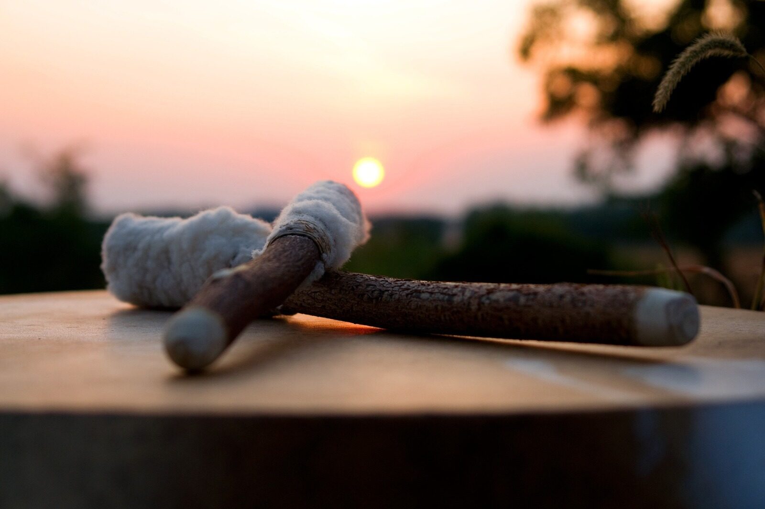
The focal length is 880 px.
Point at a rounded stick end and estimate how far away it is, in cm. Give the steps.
Pixel: (666, 318)
Endpoints: (635, 320), (698, 315)
Span in the image = √((698 - 635)² + (320 - 315)²) = 63 px
True span ≈ 2.3 cm
Depth = focal length × true span / span in the image = 880 × 2.3 / 63 = 32.1 cm
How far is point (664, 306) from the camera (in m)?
0.32
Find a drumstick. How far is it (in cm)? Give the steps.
Pixel: (505, 309)
Endpoints: (288, 300), (698, 321)
Span in the image = √((698 - 288)² + (321 - 300)²) = 411 px
True span ≈ 16.5 cm
Depth = focal length × true span / span in the image = 880 × 16.5 / 411 = 35.3 cm
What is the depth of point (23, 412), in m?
0.27
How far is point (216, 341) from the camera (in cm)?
30.7
